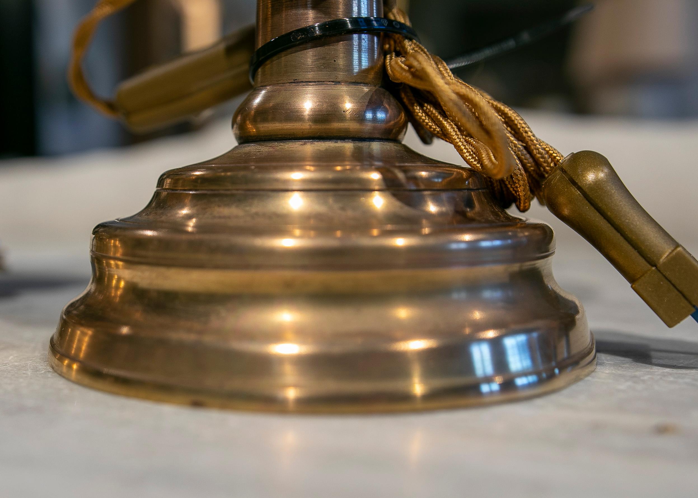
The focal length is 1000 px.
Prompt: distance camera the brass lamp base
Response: 23.2 cm

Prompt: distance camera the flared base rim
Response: 22.2 cm

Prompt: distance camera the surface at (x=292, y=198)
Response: 24.4 cm

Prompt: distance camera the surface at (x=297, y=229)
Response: 23.8 cm

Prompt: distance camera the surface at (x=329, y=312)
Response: 23.1 cm

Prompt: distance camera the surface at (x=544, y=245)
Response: 25.8 cm

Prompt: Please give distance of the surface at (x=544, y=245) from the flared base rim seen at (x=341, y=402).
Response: 7.2 cm

